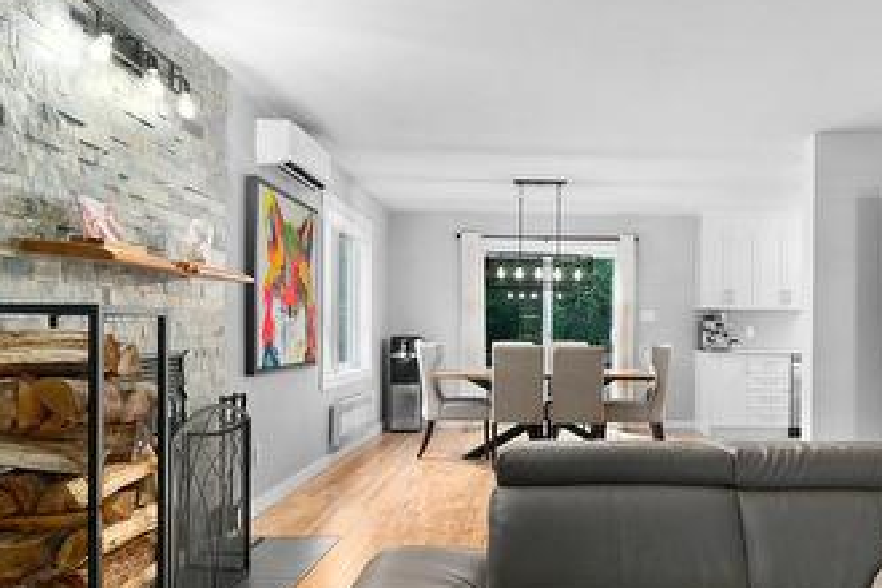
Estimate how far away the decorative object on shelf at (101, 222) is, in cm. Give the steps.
Endpoints: (77, 196), (126, 239)
Real size: about 22.0 cm
Apparent size = sqrt((126 - 77)^2 + (239 - 196)^2) = 65 px
Focal length: about 760 px
Depth = focal length * real size / apparent size = 760 * 22.0 / 65 = 257.2 cm
